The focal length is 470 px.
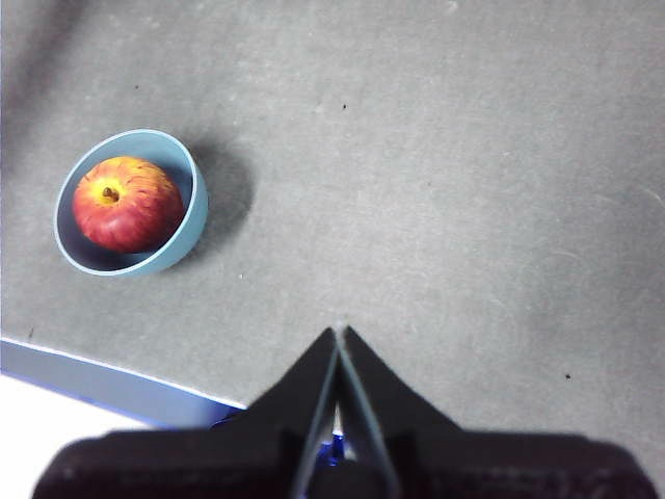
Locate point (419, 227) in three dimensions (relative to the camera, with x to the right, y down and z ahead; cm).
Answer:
(6.0, -1.6, 35.7)

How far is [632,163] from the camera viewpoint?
336 mm

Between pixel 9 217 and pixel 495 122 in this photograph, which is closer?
pixel 495 122

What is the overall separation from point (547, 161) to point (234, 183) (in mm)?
252

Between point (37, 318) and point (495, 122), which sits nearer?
point (495, 122)

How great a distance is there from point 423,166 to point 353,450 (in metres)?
0.297

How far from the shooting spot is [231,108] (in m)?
0.430

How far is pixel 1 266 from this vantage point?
433 mm

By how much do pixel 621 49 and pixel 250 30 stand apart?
32.2 centimetres

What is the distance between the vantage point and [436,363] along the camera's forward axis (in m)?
0.324

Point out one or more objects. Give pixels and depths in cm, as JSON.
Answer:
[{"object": "bowl", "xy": [194, 213], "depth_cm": 34.5}]

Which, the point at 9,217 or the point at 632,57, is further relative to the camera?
the point at 9,217

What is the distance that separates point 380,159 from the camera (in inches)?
15.02

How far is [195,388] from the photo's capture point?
14.05 inches

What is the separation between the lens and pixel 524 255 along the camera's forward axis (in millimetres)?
333

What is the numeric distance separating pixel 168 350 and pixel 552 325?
0.284 metres

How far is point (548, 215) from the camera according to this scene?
33.8cm

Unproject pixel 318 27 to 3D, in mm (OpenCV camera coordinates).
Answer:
(-21, -205, 436)
